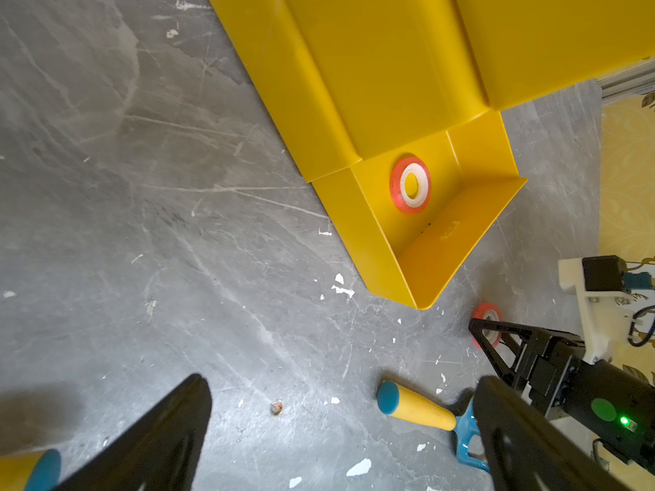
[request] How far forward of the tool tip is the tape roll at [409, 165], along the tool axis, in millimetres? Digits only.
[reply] 213
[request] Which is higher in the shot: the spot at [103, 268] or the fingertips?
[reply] the spot at [103, 268]
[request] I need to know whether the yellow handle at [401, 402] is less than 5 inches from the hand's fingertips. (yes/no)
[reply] no
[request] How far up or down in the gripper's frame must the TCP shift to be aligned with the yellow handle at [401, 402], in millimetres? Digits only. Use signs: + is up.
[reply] -149
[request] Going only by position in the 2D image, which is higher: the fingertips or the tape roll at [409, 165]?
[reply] the tape roll at [409, 165]
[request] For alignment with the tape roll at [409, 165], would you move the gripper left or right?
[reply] right
